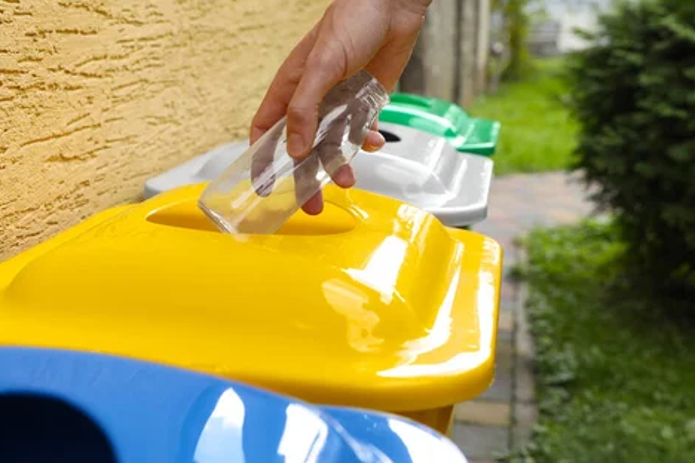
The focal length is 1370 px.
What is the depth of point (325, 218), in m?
1.211
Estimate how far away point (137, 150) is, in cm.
146.3
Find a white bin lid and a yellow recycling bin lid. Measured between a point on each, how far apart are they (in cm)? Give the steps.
White bin lid: at (382, 174), depth ≈ 140.0 cm
Yellow recycling bin lid: at (253, 300), depth ≈ 99.6 cm
Gap across the image ≈ 14.7 cm
Depth gap = 140.0 − 99.6 = 40.4 cm
Straight-line distance = √(gap across the image² + depth gap²) = √(14.7² + 40.4²) = 43.0 cm
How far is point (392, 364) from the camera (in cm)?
97.6
